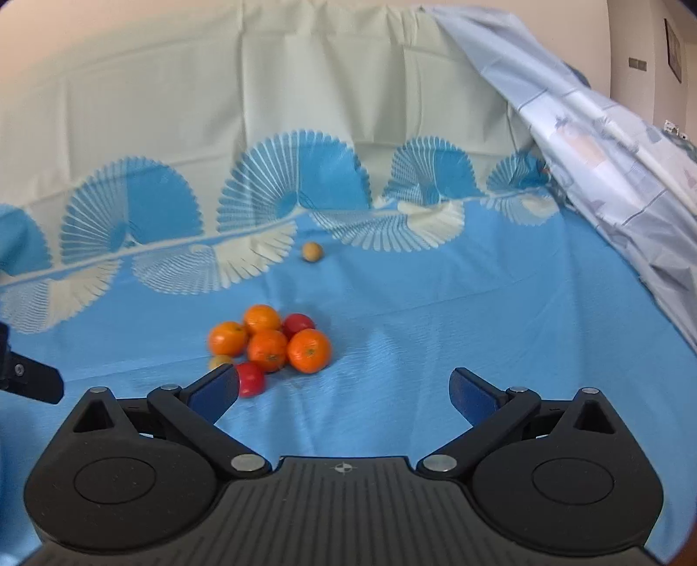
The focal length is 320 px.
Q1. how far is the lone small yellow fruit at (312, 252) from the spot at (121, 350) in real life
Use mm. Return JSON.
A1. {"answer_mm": 267}

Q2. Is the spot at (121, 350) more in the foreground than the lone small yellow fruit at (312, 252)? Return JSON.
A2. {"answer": true}

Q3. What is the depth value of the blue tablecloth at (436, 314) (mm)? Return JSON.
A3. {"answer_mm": 339}

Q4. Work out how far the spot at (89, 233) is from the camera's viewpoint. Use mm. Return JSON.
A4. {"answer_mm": 411}

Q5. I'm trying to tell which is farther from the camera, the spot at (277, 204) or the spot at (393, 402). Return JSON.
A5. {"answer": "spot at (277, 204)"}

